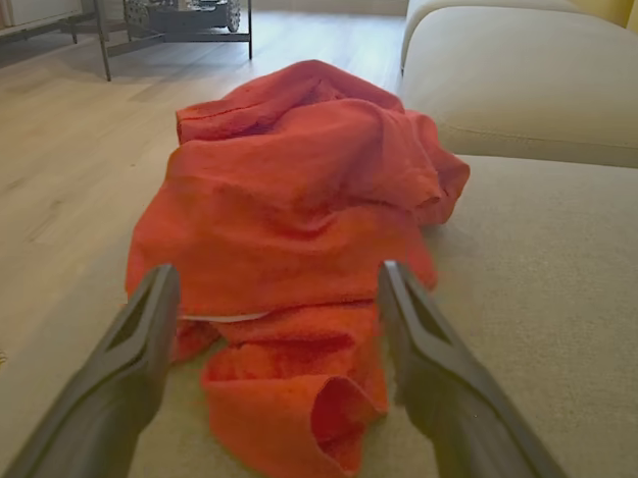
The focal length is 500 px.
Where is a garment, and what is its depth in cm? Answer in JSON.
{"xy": [294, 233], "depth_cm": 24.0}
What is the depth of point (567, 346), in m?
0.259
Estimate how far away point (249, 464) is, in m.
0.208
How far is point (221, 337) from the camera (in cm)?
26.4
